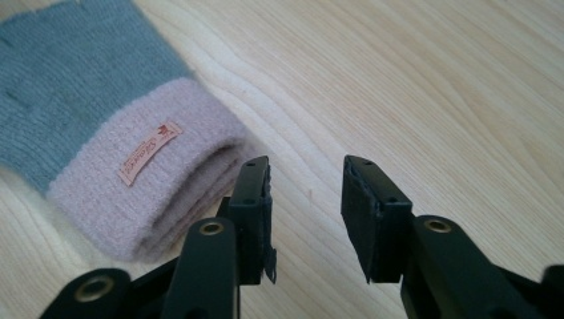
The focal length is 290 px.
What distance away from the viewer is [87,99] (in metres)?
0.16

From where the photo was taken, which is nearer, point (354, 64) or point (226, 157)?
point (226, 157)

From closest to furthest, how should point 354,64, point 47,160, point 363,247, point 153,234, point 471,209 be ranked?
1. point 363,247
2. point 153,234
3. point 47,160
4. point 471,209
5. point 354,64

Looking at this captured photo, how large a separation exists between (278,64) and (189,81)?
2.71 inches

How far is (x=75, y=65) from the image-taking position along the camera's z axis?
16.9 centimetres

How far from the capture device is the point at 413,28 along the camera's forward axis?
0.727 feet

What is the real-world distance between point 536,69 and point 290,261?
0.24 meters

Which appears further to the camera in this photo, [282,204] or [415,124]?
[415,124]

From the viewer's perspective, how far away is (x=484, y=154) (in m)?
0.19

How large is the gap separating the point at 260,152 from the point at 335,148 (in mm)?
46

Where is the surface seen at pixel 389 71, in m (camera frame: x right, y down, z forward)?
(0.076, -0.062, 0.204)

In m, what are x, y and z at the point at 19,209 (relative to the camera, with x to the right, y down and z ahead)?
(-0.131, 0.025, 0.144)

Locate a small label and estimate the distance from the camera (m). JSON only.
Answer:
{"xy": [150, 152], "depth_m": 0.122}

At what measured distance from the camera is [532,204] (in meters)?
0.18

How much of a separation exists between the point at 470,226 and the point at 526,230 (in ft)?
0.12

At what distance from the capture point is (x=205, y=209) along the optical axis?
0.15m

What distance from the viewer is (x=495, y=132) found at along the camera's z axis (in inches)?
7.72

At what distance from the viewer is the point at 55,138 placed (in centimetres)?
15.2
